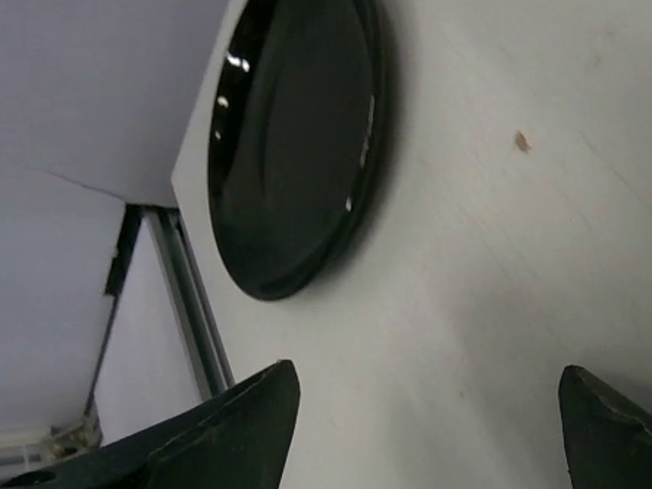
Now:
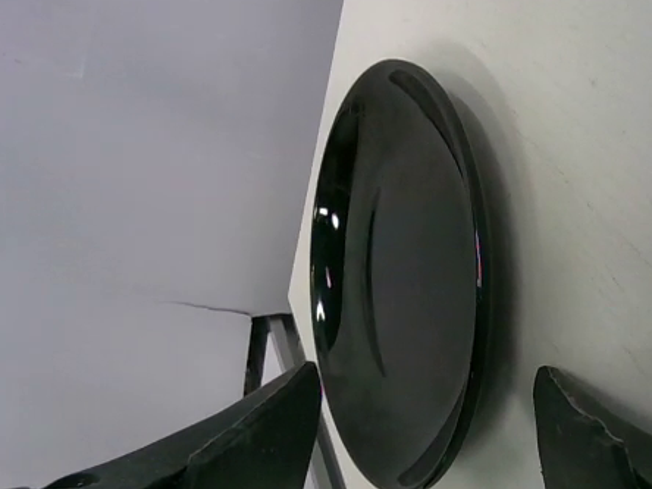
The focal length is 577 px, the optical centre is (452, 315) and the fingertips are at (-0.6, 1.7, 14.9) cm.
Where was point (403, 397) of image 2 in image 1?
[293, 224]
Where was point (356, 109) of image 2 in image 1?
out of view
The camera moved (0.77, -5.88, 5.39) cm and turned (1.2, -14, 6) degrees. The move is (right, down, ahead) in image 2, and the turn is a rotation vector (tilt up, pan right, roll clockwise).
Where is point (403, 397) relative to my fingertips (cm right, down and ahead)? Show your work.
Match in image 1: (293, 224)
Lens distortion: small
With the camera's turn undone = (293, 224) rotated by (-1.2, 14, -6) degrees = (430, 249)
Shift in y = 249 - 397 = -148 px
Pixels from centre = 249 - 315 = -66 px
Depth = (focal length · move down - pixels from centre · move ahead) / shift = (577 · (-5.88) - (-66) · 5.39) / (-148) = (-3392.76 - (-355.74)) / (-148) = -3037.02 / (-148) = 20.5 cm
Right of the camera = (x - centre x) · depth / focal length = (403 - 452) · 20.5 / 577 = -1.7 cm
Down from the camera = (y - centre y) · depth / focal length = (397 - 315) · 20.5 / 577 = 2.9 cm
Offset = (right, down, depth) - fingertips = (-1.7, 2.9, 20.5) - (-0.6, 1.7, 14.9) = (-1.1, 1.2, 5.6) cm
Is that point where the fingertips would close? no
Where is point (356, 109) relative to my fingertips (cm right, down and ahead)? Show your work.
Match in image 1: out of view, so can't triangulate
Depth by eye ≈ 21.5 cm
Right of the camera = (x - centre x) · depth / focal length = (356 - 452) · 21.5 / 577 = -3.6 cm
Down from the camera = (y - centre y) · depth / focal length = (109 - 315) · 21.5 / 577 = -7.7 cm
Offset = (right, down, depth) - fingertips = (-3.6, -7.7, 21.5) - (-0.6, 1.7, 14.9) = (-3.0, -9.4, 6.6) cm
Is that point where the fingertips would close? no
